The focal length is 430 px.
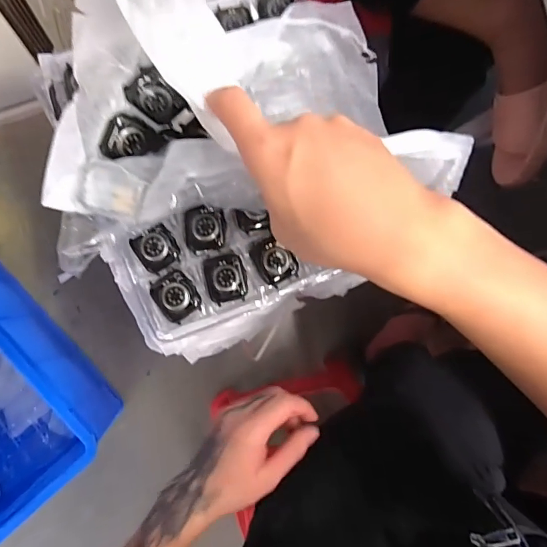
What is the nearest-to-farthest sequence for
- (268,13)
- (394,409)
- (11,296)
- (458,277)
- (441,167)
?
(458,277) → (441,167) → (268,13) → (394,409) → (11,296)

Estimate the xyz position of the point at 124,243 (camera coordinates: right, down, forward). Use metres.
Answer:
(-0.140, -0.028, 0.396)

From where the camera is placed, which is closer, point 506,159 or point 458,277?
point 458,277

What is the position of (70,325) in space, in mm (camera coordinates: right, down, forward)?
(-462, 120, 942)

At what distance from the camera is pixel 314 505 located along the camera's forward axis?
0.440 m

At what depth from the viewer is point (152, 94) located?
0.324 metres

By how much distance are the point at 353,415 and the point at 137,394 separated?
62.5cm

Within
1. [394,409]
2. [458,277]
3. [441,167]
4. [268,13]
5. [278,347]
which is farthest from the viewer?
[278,347]

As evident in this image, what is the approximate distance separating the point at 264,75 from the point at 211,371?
75.3 centimetres

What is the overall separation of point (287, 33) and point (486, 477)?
0.507 metres

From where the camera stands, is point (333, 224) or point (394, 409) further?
point (394, 409)

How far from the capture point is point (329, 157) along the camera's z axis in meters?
0.226

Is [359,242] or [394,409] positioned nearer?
[359,242]

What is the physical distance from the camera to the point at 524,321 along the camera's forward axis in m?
0.211

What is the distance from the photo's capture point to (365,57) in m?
0.432

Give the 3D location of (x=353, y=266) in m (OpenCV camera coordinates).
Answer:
(0.040, -0.003, 0.225)

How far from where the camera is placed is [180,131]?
35.9cm

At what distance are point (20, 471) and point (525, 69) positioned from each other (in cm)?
112.6

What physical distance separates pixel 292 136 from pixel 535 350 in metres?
0.154

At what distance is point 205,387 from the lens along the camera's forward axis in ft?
3.298

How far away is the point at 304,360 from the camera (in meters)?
1.017

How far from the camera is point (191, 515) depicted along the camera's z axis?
1.147 feet

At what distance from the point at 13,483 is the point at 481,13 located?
118.8 centimetres
